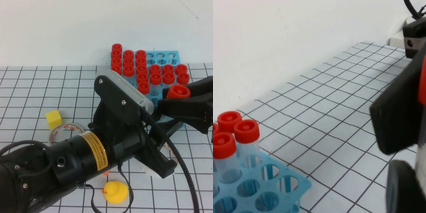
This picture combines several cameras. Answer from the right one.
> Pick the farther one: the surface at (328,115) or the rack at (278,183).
The surface at (328,115).
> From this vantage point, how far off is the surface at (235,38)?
Approx. 55.6 cm.
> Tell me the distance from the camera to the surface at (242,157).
Approx. 36.6 cm.
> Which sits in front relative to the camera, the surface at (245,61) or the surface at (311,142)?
The surface at (311,142).
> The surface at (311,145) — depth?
Approx. 50.7 cm.
